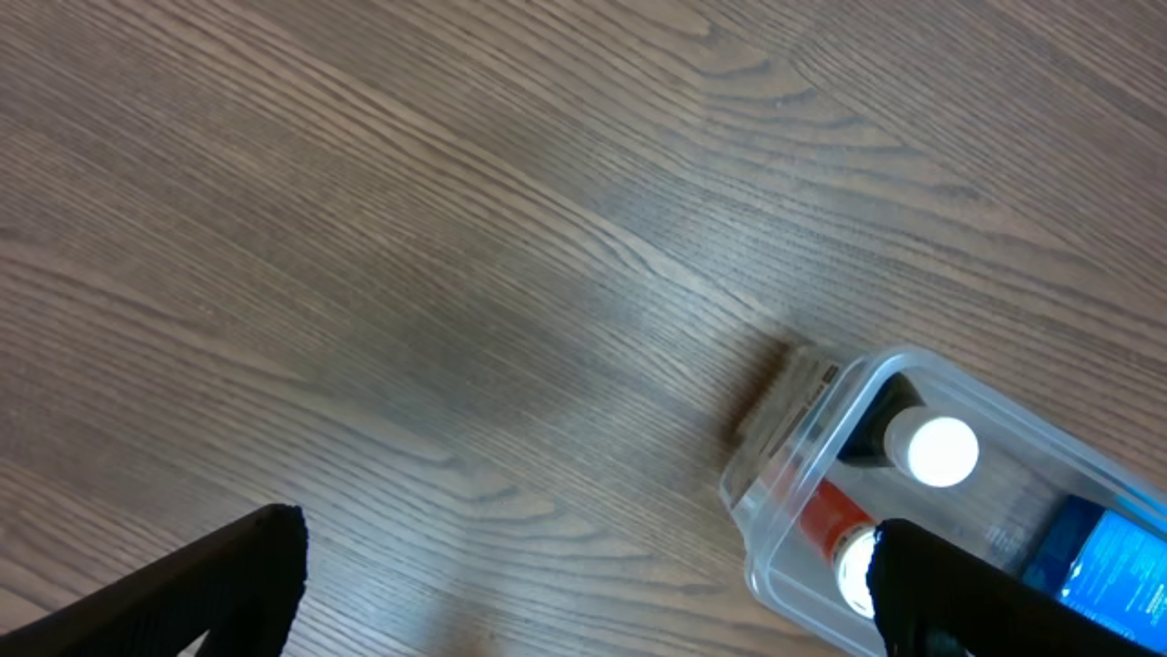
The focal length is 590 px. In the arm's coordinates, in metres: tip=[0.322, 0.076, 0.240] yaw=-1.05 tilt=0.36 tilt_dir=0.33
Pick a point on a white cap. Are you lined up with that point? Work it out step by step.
White cap: pixel (930, 440)
Where the gripper would land: (554, 345)
Error right in the image ≈ 0.150 m
Error up in the image ≈ -0.025 m
Image right, in the arm's axes = (cos(yaw), sin(yaw)) = (cos(-1.05), sin(-1.05)) = (0.498, -0.867)
Image up, in the arm's axes = (-sin(yaw), cos(yaw)) = (0.867, 0.498)
Move = error right · image right + error up · image up = 0.150 · (0.498, -0.867) + (-0.025) · (0.867, 0.498) = (0.053, -0.142) m
New position = tip + move = (0.322, 0.076) + (0.053, -0.142) = (0.375, -0.066) m
Distance to move = √(0.053² + (-0.142)²) = 0.152 m
Lined up (within 0.02 m)? 0.152 ≥ 0.02, so no
